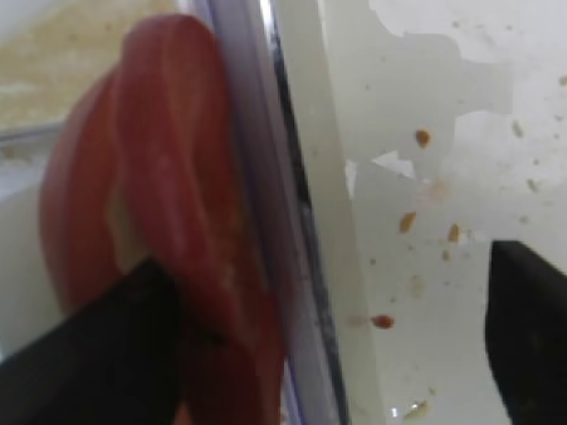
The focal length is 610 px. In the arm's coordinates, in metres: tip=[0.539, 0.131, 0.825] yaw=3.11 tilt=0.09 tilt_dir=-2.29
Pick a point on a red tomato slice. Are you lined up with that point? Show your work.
Red tomato slice: pixel (180, 177)
Spot straight below the gripper: (330, 206)
Error right in the image: about -0.026 m
Error up in the image: about 0.030 m
Image right, in the arm's axes = (cos(yaw), sin(yaw)) = (cos(3.11), sin(3.11)) = (-1.000, 0.032)
Image up, in the arm's axes = (-sin(yaw), cos(yaw)) = (-0.032, -1.000)
Move = error right * image right + error up * image up = -0.026 * (-1.000, 0.032) + 0.030 * (-0.032, -1.000) = (0.025, -0.031) m
New position = tip + move = (0.539, 0.131) + (0.025, -0.031) = (0.564, 0.100) m
Length of the move = sqrt(0.025^2 + (-0.031)^2) = 0.040 m
Lined up (within 0.02 m)? 0.040 >= 0.02, so no
